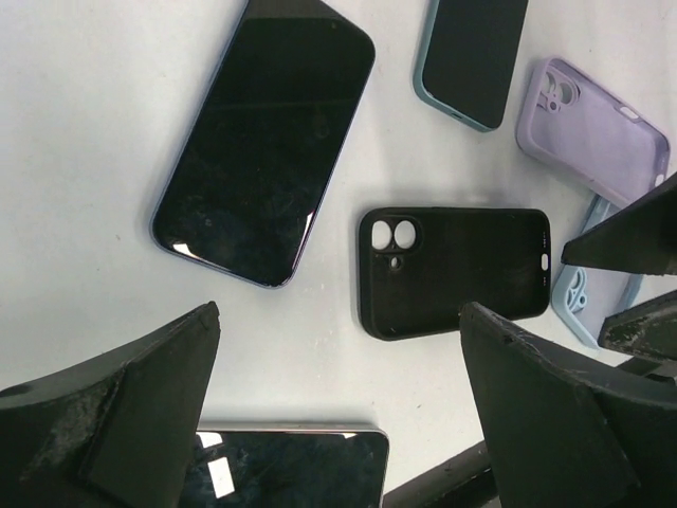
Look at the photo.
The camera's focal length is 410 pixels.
how far the blue-edged phone seen at (471, 37) from gripper fingers
No need to be exact.
Answer: 0.21 m
With respect to the gripper, is the black phone case seen at (471, 254) located on the left or on the right?
Answer: right
Relative to where the hand is now, is the purple case seen at (577, 127) left or right?
Answer: right
what's the forward distance to the purple case seen at (577, 127) from the fingertips along the gripper's pointing direction
No need to be exact.
Answer: 0.19 m
